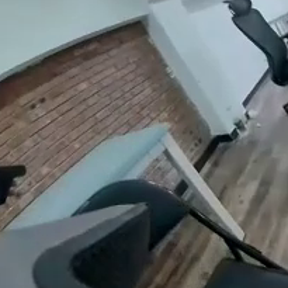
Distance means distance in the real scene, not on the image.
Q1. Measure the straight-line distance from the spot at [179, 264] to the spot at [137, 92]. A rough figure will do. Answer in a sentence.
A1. Measured in 3D, the distance from the spot at [179, 264] to the spot at [137, 92] is 130 cm.

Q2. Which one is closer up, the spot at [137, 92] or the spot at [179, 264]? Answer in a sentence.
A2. Of the spot at [137, 92] and the spot at [179, 264], nearest the camera position is the spot at [179, 264].

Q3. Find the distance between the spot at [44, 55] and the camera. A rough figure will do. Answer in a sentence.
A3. In camera coordinates, the spot at [44, 55] has a depth of 135 cm.

